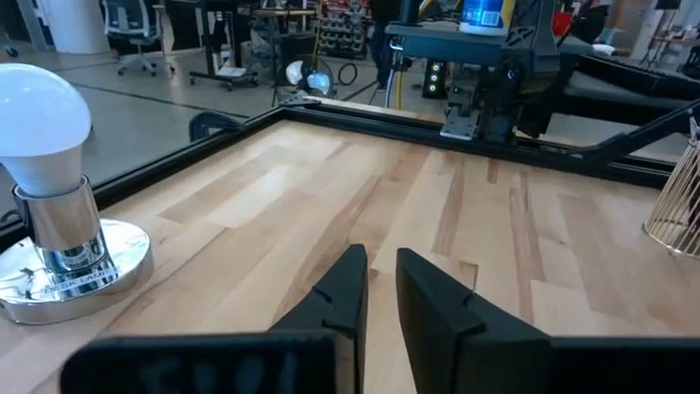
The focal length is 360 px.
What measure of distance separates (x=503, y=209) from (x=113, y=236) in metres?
0.39

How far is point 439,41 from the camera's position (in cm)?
81.3

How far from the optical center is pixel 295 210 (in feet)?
1.22

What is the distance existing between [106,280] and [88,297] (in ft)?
0.05

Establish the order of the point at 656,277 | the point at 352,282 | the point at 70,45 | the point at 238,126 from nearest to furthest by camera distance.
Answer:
the point at 352,282 < the point at 656,277 < the point at 238,126 < the point at 70,45

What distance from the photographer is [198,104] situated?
3.44 meters

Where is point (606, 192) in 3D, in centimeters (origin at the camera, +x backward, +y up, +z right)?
(-46.1, 1.1, 33.3)

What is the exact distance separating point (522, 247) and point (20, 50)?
555.8 centimetres

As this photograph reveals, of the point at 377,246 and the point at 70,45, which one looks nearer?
the point at 377,246

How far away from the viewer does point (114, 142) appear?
2.53 metres

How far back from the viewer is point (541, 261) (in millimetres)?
324

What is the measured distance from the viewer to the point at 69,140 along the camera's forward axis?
21.2cm

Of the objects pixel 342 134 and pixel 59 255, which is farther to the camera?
pixel 342 134

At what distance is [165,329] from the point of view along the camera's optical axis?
23.3 centimetres

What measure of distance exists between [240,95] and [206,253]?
12.532 ft

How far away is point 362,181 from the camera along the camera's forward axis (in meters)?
0.44

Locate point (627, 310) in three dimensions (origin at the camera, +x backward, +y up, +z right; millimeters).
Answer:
(-277, -87, 217)
